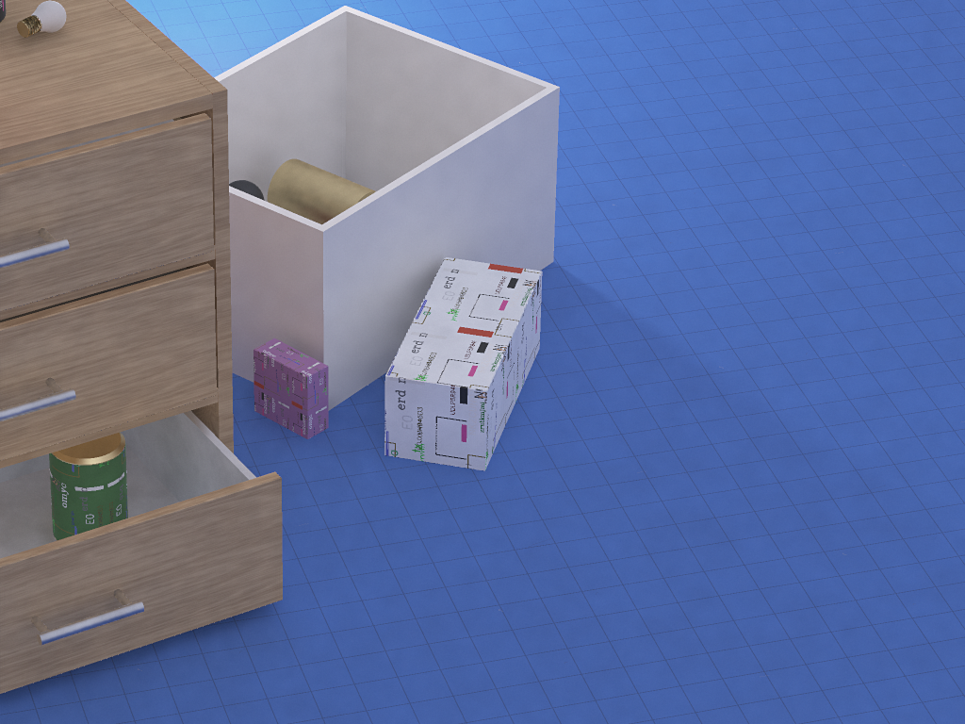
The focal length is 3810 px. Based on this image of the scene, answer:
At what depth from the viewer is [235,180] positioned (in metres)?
4.201

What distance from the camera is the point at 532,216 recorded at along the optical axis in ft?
13.675

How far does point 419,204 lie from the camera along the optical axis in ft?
13.045

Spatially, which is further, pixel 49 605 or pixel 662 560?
pixel 662 560

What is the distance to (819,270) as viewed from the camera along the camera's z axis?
166.69 inches

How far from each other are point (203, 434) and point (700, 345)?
2.136 ft

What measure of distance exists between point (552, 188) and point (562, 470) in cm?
42.1

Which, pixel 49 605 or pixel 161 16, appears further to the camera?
pixel 161 16

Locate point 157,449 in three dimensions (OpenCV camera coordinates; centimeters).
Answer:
(-32.4, 8.7, 380.6)

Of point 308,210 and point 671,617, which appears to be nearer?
point 671,617

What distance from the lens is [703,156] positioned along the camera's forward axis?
444.7 centimetres

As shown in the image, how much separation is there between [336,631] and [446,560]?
6.23 inches

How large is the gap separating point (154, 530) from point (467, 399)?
441mm

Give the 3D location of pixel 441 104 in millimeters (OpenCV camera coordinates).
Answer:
(-45, -286, 4228)

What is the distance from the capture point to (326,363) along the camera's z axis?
3938mm

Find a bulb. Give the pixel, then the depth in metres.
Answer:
(43, 19), 3.579 metres

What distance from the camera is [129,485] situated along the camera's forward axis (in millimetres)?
3816

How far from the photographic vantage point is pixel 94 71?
11.607ft
